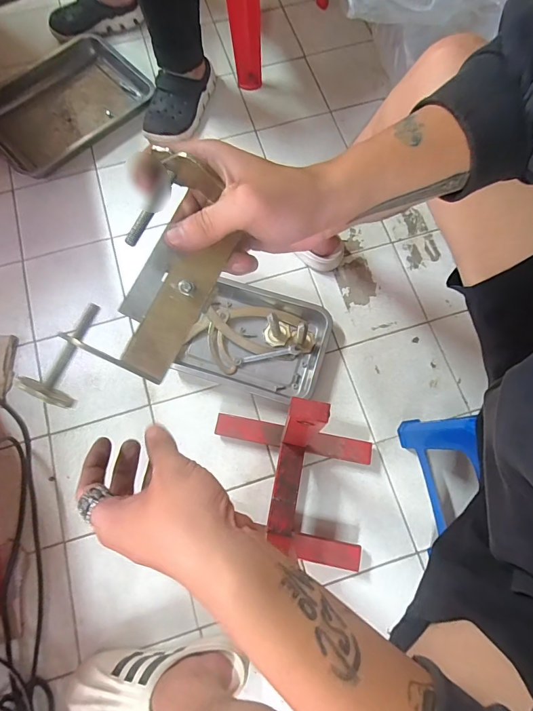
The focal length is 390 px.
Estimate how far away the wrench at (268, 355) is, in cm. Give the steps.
Edge pixels: (239, 359), (300, 351)
Real size across the view ≈ 12.5 cm
Size in the image = √((300 − 239)² + (359 − 351)²) = 62 px
Depth = focal length × real size ÷ size in the image = 390 × 12.5 ÷ 62 = 78.6 cm
